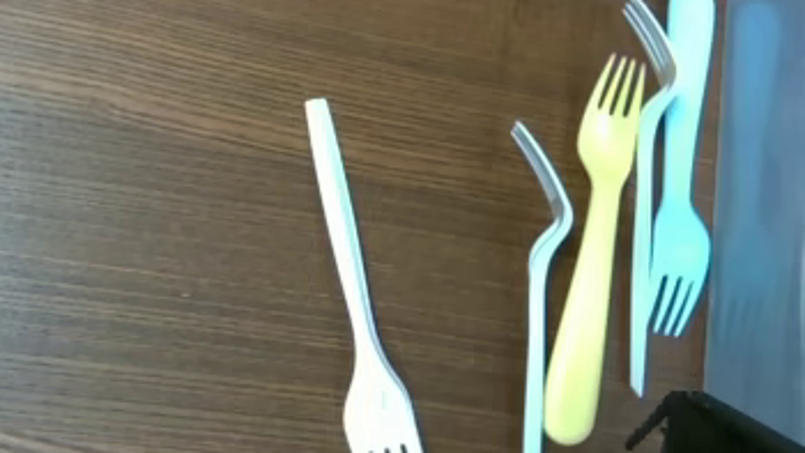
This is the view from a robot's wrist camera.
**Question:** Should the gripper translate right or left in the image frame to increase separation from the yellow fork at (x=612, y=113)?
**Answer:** left

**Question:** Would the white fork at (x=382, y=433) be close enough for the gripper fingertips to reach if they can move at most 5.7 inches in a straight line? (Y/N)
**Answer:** N

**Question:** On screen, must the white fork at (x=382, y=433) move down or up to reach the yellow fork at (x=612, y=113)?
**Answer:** up

